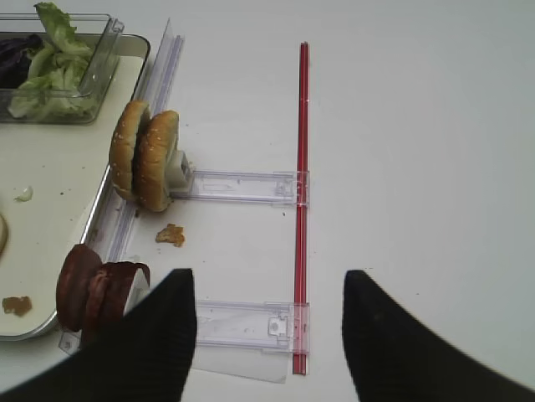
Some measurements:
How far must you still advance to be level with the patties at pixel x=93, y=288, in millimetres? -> roughly 139 millimetres
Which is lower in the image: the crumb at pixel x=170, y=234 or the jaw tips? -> the jaw tips
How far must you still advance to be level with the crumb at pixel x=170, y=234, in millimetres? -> roughly 232 millimetres
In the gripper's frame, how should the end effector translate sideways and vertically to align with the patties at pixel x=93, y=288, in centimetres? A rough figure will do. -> left 12 centimetres; down 9 centimetres
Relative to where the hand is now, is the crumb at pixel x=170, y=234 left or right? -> left
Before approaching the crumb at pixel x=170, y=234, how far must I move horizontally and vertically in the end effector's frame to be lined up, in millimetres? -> left 89 millimetres; down 102 millimetres
